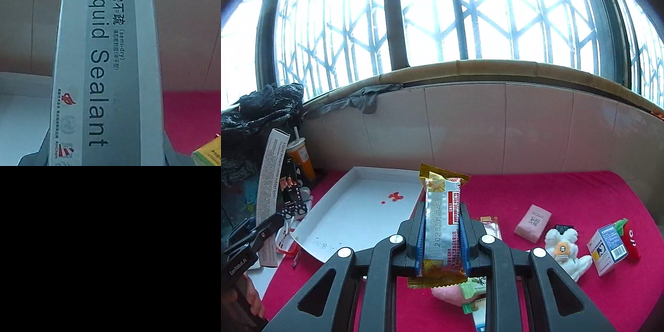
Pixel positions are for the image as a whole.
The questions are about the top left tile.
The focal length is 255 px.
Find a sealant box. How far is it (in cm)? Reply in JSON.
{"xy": [106, 117], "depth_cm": 9.2}
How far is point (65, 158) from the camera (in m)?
0.087
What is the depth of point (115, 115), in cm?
9.3
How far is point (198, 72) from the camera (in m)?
0.562
